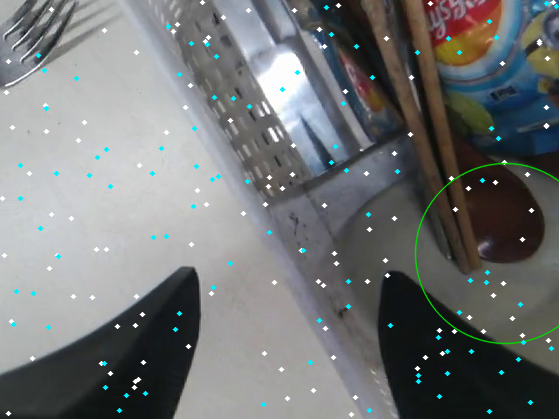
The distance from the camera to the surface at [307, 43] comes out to fifteen centimetres.
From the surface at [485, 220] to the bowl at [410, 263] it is four centimetres.
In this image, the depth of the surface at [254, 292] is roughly twenty-one centimetres.
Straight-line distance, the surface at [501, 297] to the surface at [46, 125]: twenty-three centimetres.
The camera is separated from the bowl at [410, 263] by twenty-two centimetres.
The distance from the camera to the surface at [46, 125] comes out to twenty centimetres.
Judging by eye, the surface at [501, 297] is twenty centimetres from the camera.
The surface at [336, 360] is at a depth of twenty-two centimetres.
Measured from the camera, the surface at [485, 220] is nineteen centimetres away.
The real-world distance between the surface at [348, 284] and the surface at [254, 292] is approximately five centimetres.
